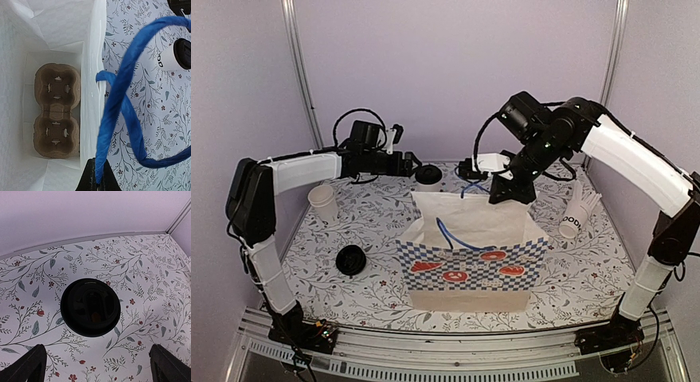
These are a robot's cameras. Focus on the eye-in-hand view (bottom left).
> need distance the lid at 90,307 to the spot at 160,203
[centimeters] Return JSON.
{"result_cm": 52.2}
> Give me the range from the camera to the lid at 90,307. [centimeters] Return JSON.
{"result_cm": 17.9}
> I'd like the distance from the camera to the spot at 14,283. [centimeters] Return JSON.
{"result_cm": 28.1}
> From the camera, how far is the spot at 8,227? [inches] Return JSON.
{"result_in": 10.3}
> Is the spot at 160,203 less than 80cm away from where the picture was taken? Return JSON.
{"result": true}
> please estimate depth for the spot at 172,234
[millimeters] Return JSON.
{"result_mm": 676}
